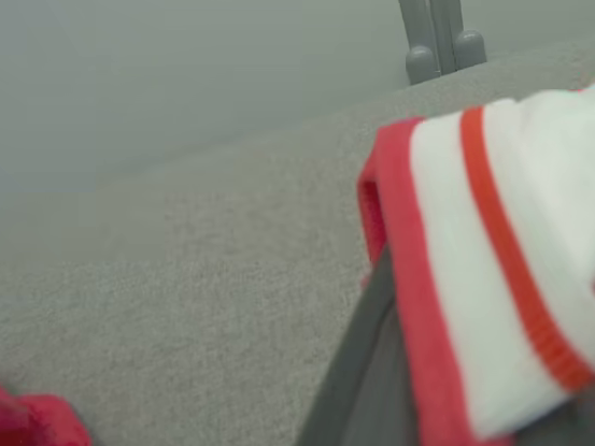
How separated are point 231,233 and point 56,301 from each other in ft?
0.296

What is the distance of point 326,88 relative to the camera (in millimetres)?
649

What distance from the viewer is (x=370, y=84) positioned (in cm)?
65.1

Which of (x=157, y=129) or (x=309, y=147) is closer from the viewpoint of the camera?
(x=309, y=147)

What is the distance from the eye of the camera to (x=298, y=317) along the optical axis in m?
0.233

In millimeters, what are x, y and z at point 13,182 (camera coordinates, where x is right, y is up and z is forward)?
(-315, 50, 687)

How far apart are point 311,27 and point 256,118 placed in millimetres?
134

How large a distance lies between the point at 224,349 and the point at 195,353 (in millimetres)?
13

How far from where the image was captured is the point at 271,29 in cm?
59.4

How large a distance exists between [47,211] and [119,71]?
0.278 meters

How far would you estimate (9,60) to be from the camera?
592 mm

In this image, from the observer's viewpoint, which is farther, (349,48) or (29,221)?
(349,48)

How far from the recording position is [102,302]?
286mm

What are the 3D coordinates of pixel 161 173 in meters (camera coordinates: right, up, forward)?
(-0.084, 0.033, 0.368)

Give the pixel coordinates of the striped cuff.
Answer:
(505, 264)

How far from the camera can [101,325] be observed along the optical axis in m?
0.275

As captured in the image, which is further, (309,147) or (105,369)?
(309,147)

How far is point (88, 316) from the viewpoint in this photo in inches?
11.10
